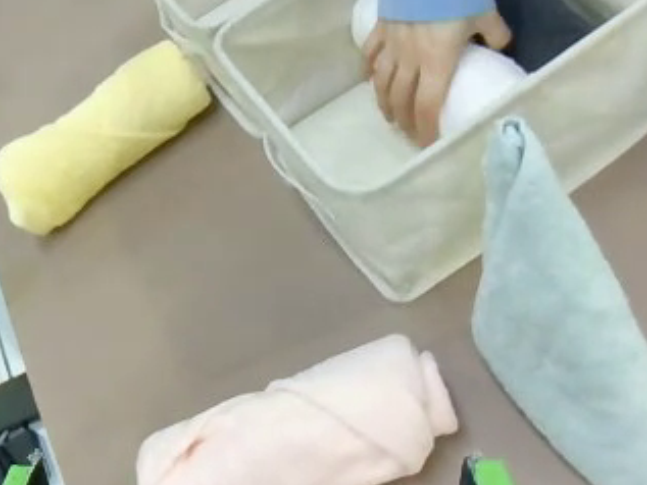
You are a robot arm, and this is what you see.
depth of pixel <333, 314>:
22.4 inches
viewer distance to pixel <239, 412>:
18.4 inches
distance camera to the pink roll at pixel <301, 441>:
17.5 inches
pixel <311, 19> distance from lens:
23.7 inches
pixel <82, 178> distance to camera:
26.4 inches
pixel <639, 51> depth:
19.1 inches
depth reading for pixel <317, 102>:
26.4 inches
